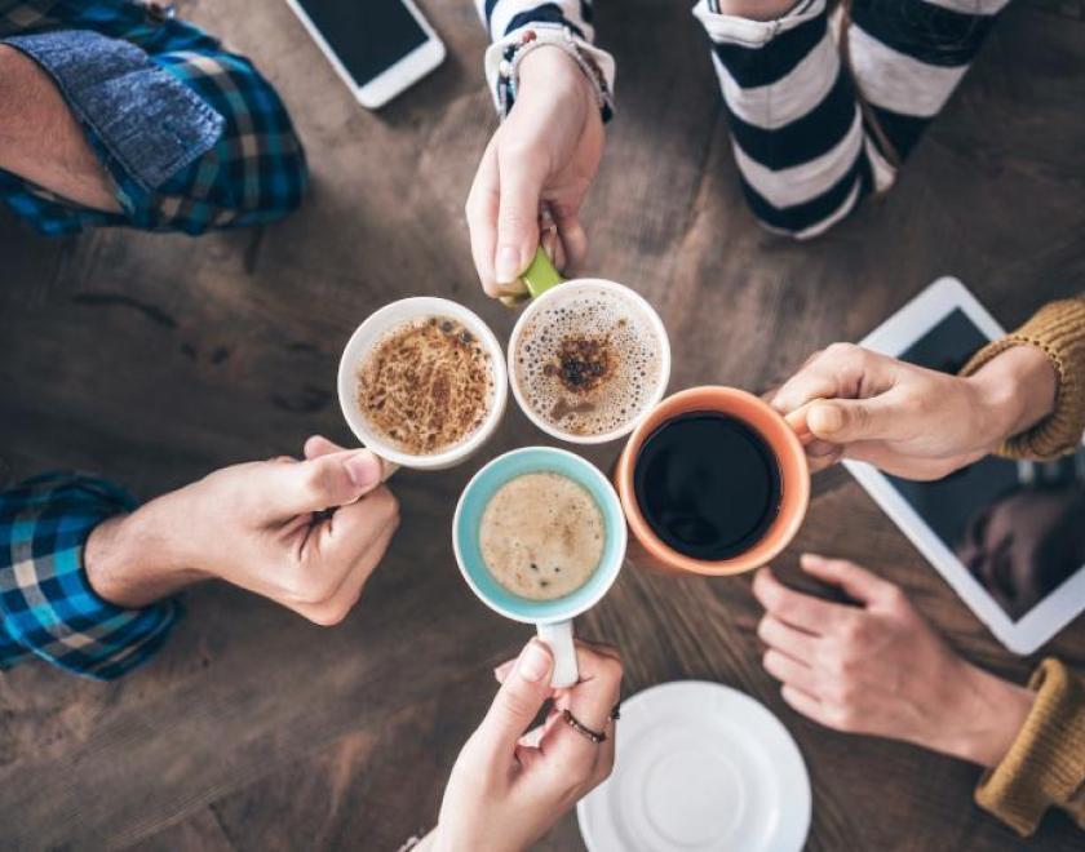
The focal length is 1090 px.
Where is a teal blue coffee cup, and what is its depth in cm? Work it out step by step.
Location: (512, 602)
Opposite edges: (519, 449), (568, 684)
Size in the image = sqrt((568 - 519)^2 + (684 - 449)^2) = 240 px
Real size: about 12.5 cm
Depth = focal length * real size / size in the image = 1090 * 12.5 / 240 = 56.8 cm
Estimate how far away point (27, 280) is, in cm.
73.5
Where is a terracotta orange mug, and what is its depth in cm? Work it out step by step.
Location: (776, 446)
Opposite edges: (629, 557), (787, 422)
Size in the image = sqrt((787 - 629)^2 + (557 - 422)^2) = 208 px
Real size: about 10.1 cm
Depth = focal length * real size / size in the image = 1090 * 10.1 / 208 = 52.9 cm
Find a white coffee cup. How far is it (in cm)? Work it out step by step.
Location: (570, 291)
Opposite edges: (539, 249), (627, 433)
Size in the image = sqrt((627 - 539)^2 + (433 - 249)^2) = 204 px
Real size: about 10.4 cm
Depth = focal length * real size / size in the image = 1090 * 10.4 / 204 = 55.6 cm
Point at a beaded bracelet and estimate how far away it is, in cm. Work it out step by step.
Location: (561, 43)
Opposite edges: (501, 57), (605, 75)
Size in the image = sqrt((605 - 501)^2 + (75 - 57)^2) = 106 px
Real size: about 5.8 cm
Depth = focal length * real size / size in the image = 1090 * 5.8 / 106 = 59.6 cm
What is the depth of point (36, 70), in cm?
58.4
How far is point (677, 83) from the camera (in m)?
0.74
